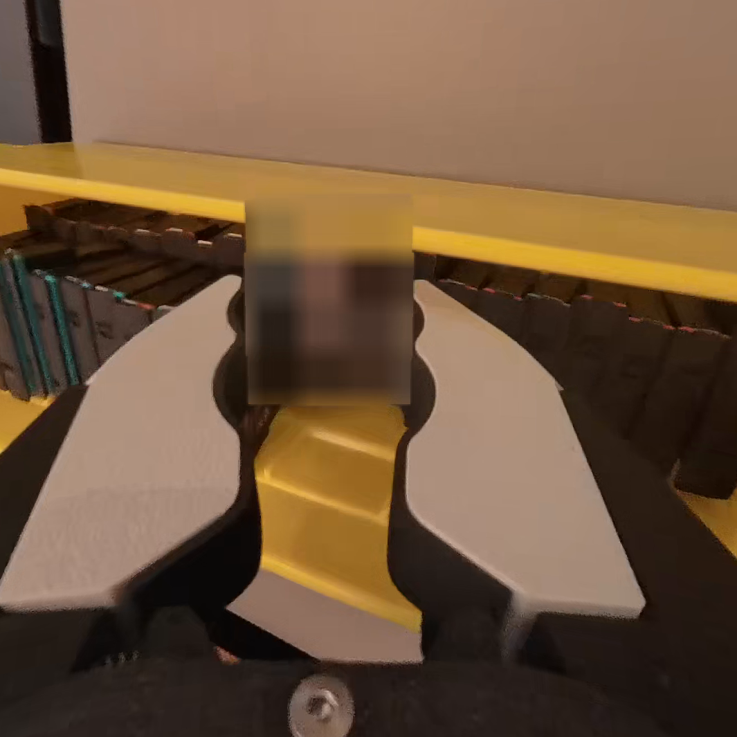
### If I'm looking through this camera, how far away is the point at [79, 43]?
21.7 cm

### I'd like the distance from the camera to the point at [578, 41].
16.1 cm

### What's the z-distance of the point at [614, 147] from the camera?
17.2 cm

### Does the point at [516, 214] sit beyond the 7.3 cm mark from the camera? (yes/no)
Yes

